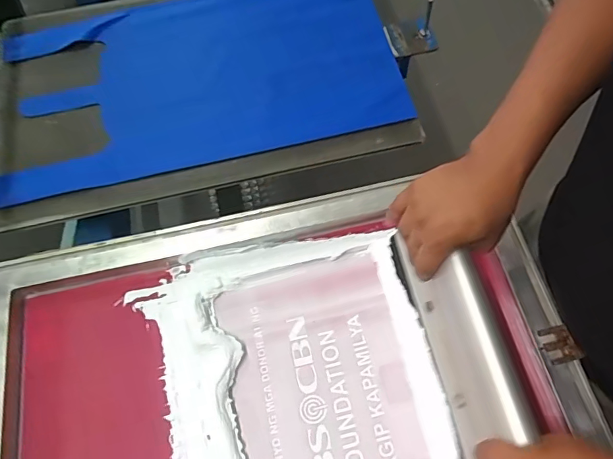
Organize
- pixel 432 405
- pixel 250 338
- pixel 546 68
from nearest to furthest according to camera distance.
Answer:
1. pixel 546 68
2. pixel 432 405
3. pixel 250 338

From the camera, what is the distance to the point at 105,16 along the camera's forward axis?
2.505ft

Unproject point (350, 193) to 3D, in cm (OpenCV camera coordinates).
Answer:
(5.7, -4.5, 57.6)

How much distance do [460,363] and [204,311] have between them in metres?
0.287

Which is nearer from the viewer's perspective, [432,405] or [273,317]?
[432,405]

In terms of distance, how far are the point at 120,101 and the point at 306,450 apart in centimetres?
54.9

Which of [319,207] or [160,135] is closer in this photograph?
[319,207]

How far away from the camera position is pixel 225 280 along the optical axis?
56.0 cm

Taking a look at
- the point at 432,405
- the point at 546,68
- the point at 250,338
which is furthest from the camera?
the point at 250,338

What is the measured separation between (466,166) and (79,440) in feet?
1.532

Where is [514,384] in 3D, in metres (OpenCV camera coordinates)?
(0.178, 0.133, 0.382)

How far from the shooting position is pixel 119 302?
1.847ft

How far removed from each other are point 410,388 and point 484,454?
13.1 centimetres

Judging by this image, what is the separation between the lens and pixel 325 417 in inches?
19.31

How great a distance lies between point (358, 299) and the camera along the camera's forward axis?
540 millimetres

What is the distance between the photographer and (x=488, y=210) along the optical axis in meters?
0.390

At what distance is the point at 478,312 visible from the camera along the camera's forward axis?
1.359ft

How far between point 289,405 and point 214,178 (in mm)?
312

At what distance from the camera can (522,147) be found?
1.248ft

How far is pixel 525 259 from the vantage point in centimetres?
51.3

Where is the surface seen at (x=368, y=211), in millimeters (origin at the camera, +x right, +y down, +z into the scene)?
(78, -22, 565)

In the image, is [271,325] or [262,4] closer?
[271,325]

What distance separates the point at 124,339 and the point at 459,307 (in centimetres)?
37.3
